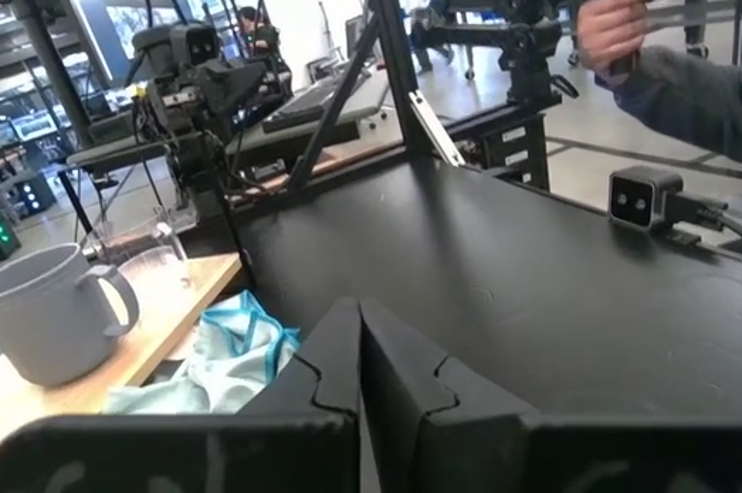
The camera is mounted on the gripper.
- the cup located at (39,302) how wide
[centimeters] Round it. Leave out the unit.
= 11
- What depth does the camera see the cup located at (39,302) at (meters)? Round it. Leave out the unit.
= 0.33
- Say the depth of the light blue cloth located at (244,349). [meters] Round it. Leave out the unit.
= 0.36
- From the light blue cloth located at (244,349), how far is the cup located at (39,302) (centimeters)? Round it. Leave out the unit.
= 15
